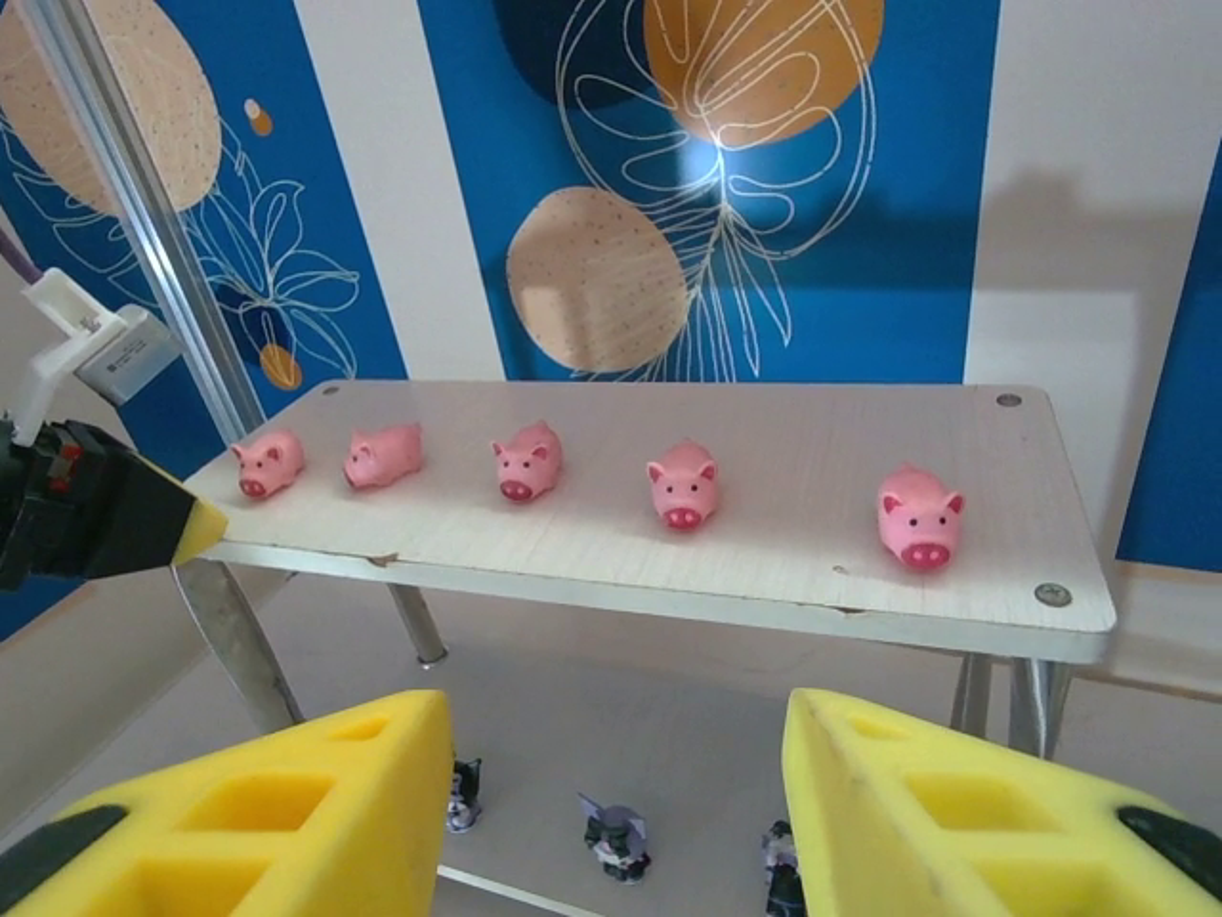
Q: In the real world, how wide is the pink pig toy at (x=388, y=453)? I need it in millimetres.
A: 41 millimetres.
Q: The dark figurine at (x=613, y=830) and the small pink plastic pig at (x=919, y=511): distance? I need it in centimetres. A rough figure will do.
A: 30 centimetres.
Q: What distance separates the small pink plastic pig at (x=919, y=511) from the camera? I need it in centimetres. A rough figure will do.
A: 30 centimetres.
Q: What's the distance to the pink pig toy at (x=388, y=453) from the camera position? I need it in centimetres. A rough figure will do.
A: 42 centimetres.
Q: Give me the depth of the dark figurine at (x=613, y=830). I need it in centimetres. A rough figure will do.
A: 48 centimetres.
